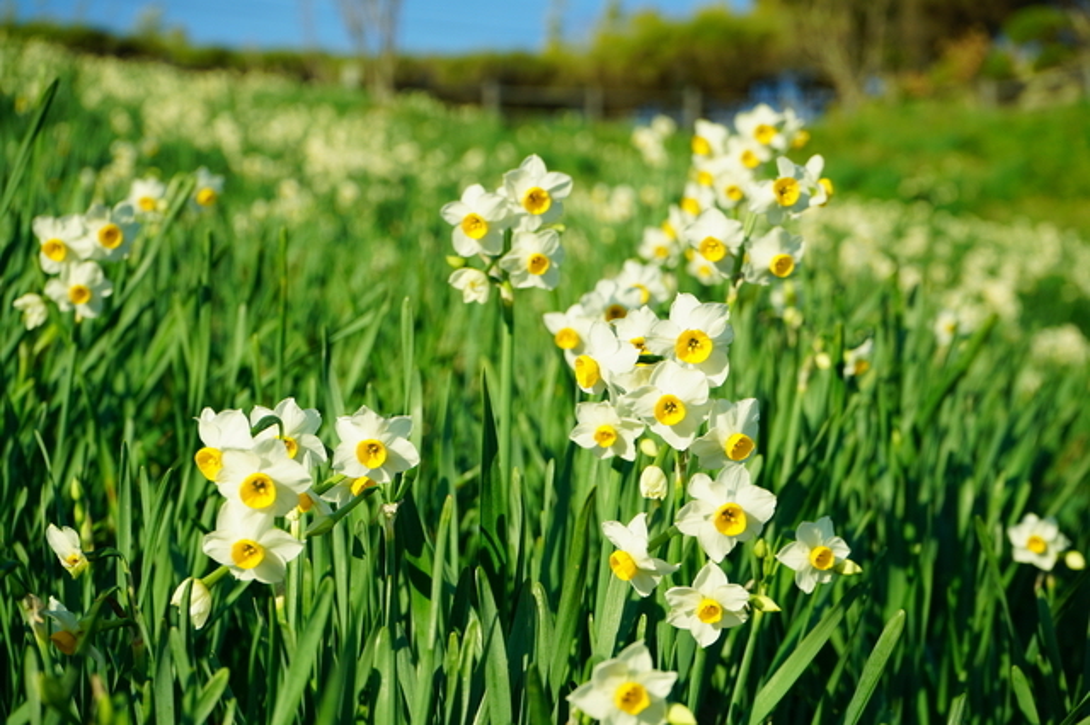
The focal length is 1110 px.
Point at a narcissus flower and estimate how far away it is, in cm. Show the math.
Location: (724, 511)
Opposite edges: (683, 533), (763, 489)
Size in the image = sqrt((763 - 683)^2 + (533 - 489)^2) = 91 px
Real size ≈ 3.5 cm
Distance from the camera = focal length * real size / size in the image = 1110 * 3.5 / 91 = 42.7 cm
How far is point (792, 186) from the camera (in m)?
0.569
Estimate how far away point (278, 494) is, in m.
0.392
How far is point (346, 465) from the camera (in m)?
0.411
